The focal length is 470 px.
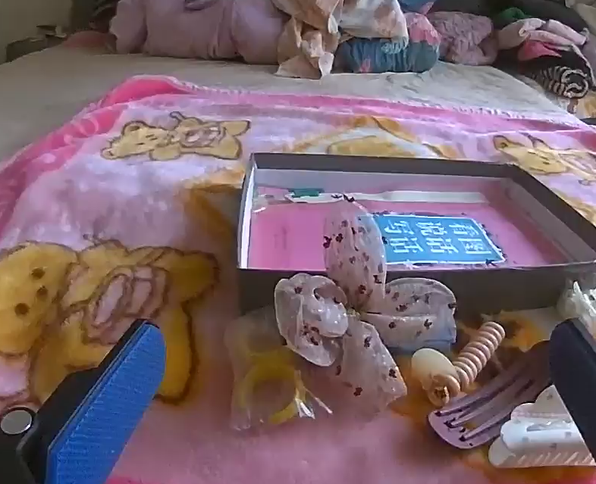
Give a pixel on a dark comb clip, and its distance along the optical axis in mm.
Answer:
(487, 397), 245 mm

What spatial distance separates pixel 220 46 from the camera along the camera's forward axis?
1.349 meters

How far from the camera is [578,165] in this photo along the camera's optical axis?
62.9cm

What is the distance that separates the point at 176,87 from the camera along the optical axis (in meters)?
0.857

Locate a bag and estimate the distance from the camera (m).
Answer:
(268, 389), 0.243 m

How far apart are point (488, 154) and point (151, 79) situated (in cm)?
63.3

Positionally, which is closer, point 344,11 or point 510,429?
point 510,429

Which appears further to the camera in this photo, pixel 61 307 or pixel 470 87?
pixel 470 87

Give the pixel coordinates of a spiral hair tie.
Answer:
[480,348]

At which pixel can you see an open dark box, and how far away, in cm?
[506,287], 30.1 cm

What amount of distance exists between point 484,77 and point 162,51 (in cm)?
108.6

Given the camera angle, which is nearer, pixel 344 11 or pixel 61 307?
pixel 61 307

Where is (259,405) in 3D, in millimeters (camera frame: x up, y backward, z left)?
(-87, -237, 22)

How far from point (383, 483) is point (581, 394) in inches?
5.94

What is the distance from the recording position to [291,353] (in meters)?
0.258

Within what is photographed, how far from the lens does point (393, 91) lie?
42.30 inches

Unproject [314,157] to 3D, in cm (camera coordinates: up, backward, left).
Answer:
(8.8, -48.6, -1.7)

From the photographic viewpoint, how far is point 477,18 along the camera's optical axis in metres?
1.700

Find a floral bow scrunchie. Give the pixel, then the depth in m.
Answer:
(355, 313), 0.253 m

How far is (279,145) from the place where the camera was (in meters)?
0.620

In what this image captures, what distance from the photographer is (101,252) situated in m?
0.365

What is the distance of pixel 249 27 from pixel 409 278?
4.042 feet
